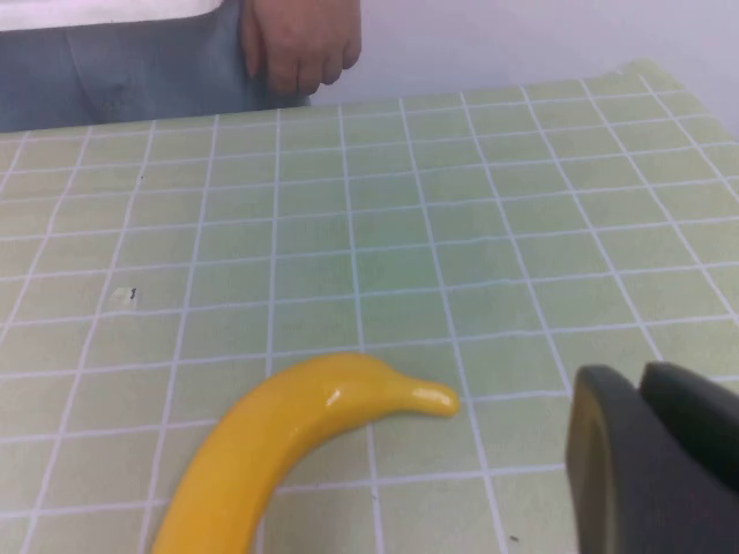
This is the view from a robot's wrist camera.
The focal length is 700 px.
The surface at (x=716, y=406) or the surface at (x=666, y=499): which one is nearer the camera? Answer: The surface at (x=666, y=499)
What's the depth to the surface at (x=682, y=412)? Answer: 9.7 centimeters
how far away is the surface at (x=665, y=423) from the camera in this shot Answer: 9.6 centimeters
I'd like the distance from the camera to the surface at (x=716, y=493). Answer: 7.6 centimeters
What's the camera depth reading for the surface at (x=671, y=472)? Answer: 8.1 centimeters
